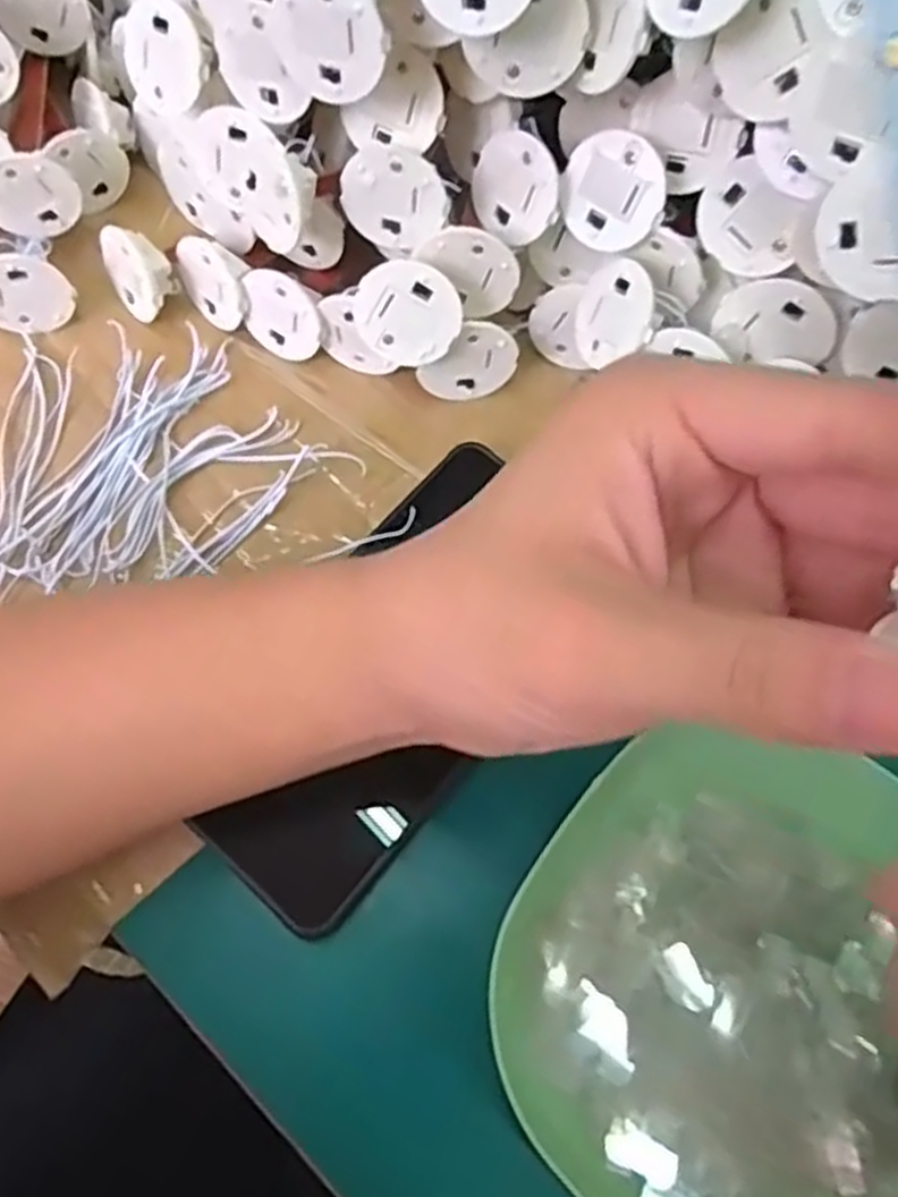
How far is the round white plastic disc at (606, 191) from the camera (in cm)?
30.5
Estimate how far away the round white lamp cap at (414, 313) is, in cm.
31.8
